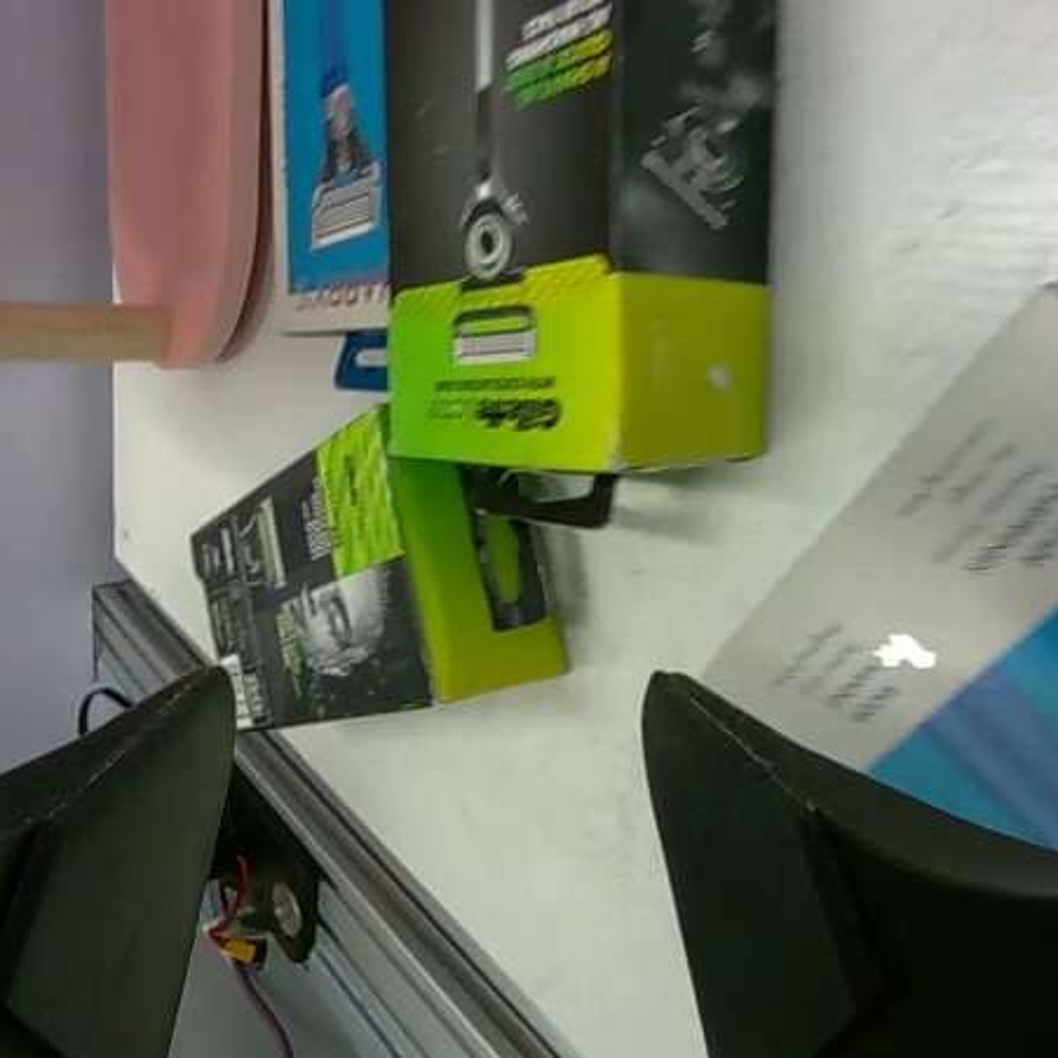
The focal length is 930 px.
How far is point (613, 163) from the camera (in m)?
0.204
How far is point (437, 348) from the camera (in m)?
0.267
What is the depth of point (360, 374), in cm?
35.8
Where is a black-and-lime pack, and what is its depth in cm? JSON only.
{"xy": [580, 141], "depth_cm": 21.1}
